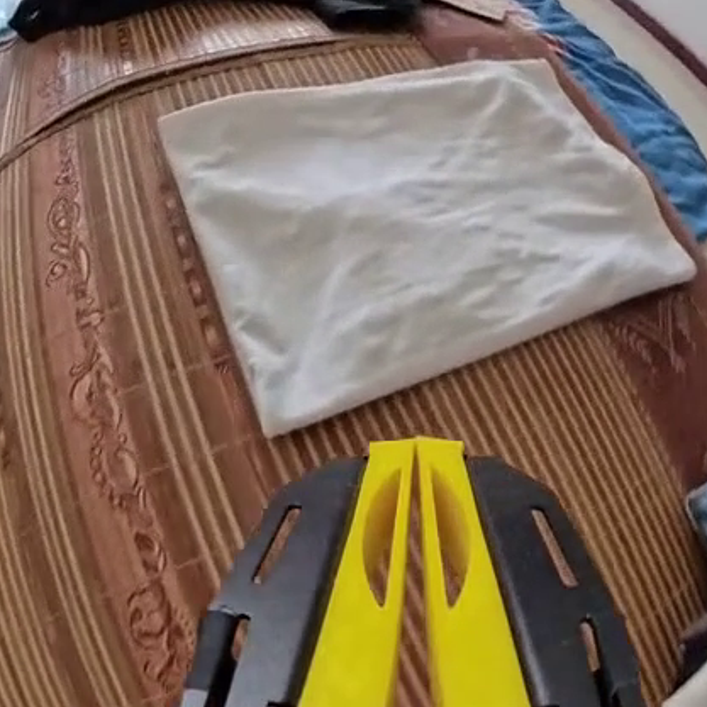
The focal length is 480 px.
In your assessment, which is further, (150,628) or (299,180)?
(299,180)

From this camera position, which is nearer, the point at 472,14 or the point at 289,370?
the point at 289,370

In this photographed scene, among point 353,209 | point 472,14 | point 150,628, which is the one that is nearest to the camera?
point 150,628

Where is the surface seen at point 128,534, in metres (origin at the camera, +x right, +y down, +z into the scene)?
(-0.214, 0.159, 0.399)

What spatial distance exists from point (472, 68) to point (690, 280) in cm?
45.2

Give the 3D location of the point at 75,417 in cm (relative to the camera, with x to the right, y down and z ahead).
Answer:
(-28.1, 5.4, 44.0)

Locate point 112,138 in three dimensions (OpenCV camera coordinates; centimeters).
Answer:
(-31.7, -29.1, 57.0)

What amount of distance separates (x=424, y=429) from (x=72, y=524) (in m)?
0.360

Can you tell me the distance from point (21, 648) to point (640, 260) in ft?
2.766

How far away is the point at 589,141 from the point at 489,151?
0.172m

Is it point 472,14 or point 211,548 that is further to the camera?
point 472,14

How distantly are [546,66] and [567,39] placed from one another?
0.664 feet

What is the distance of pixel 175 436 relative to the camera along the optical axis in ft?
1.440

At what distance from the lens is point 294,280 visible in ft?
1.620

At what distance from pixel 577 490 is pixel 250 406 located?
355 mm

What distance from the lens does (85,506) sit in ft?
1.336

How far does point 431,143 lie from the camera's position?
58.9cm

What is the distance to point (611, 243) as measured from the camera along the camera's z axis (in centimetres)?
57.2

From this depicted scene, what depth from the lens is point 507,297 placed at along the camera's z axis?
1.682ft

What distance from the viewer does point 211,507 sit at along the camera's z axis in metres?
0.415

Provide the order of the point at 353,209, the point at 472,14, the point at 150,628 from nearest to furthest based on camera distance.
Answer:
the point at 150,628 → the point at 353,209 → the point at 472,14

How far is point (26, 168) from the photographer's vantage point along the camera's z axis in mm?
550

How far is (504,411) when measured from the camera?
48.9cm
